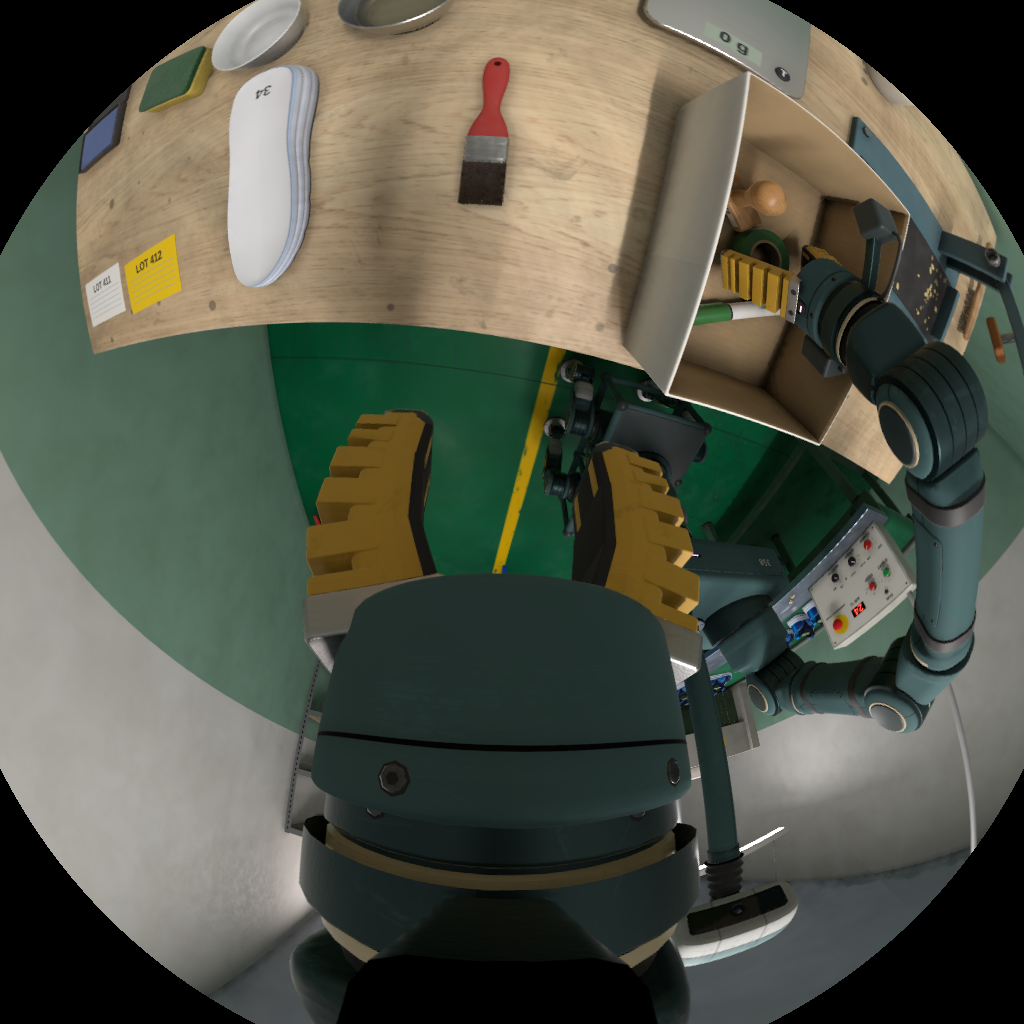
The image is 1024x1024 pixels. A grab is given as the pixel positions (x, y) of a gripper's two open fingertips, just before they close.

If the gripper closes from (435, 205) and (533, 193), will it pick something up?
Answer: No

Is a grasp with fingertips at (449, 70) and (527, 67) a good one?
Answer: No

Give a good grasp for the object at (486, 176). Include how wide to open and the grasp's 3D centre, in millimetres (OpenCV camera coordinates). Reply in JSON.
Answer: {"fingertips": [[453, 127], [523, 128]], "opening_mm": 57, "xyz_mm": [-19, -311, 152]}

